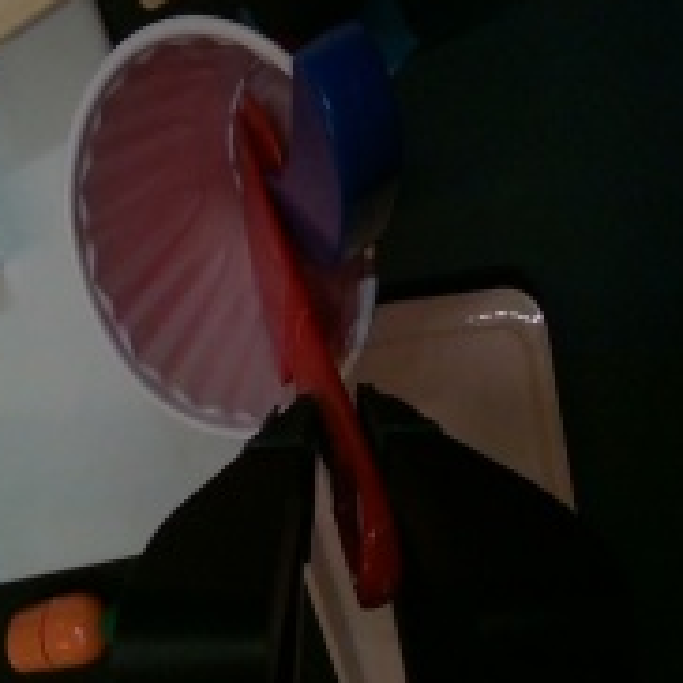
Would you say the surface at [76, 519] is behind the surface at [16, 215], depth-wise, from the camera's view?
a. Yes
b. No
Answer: a
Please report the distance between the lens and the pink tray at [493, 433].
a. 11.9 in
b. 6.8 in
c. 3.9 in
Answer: a
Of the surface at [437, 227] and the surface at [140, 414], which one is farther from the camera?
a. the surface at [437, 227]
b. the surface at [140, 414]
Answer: b
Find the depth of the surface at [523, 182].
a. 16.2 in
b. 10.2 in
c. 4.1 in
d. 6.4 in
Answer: b
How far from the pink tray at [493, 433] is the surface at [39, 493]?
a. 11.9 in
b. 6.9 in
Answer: a
